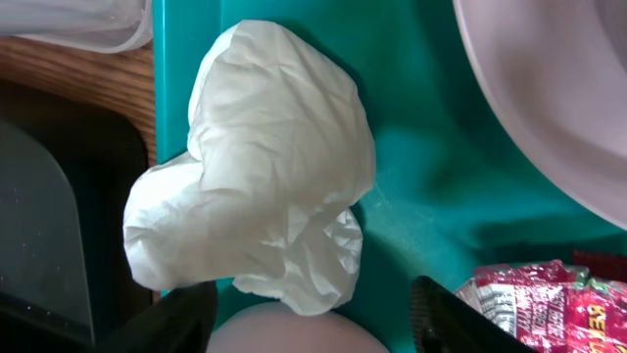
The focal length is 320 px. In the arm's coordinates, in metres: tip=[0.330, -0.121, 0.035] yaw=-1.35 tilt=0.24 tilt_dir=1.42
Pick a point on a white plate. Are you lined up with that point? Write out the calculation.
White plate: pixel (545, 44)
Spot straight below the gripper: (318, 269)
Gap right in the picture ≈ 0.056 m
Gap up in the picture ≈ 0.070 m
Picture right, in the arm's axes = (cos(yaw), sin(yaw)) = (cos(-1.35), sin(-1.35)) = (0.219, -0.976)
Picture up, in the arm's axes = (-sin(yaw), cos(yaw)) = (0.976, 0.219)
Move = gap right * picture right + gap up * picture up = 0.056 * (0.219, -0.976) + 0.070 * (0.976, 0.219) = (0.081, -0.039) m
Goal = tip + move = (0.330, -0.121) + (0.081, -0.039) = (0.411, -0.160) m
Distance to move = sqrt(0.081^2 + (-0.039)^2) = 0.090 m
Lined up (within 0.02 m)? 0.090 >= 0.02, so no
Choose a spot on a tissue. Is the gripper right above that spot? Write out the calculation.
Tissue: pixel (238, 214)
Spot straight below the gripper: (318, 269)
Gap right in the picture ≈ -0.017 m
Gap up in the picture ≈ 0.027 m
Picture right, in the arm's axes = (cos(yaw), sin(yaw)) = (cos(-1.35), sin(-1.35)) = (0.219, -0.976)
Picture up, in the arm's axes = (-sin(yaw), cos(yaw)) = (0.976, 0.219)
Move = gap right * picture right + gap up * picture up = -0.017 * (0.219, -0.976) + 0.027 * (0.976, 0.219) = (0.023, 0.023) m
Goal = tip + move = (0.330, -0.121) + (0.023, 0.023) = (0.353, -0.098) m
Distance to move = sqrt(0.023^2 + 0.023^2) = 0.033 m
Lined up (within 0.02 m)? 0.033 >= 0.02, so no
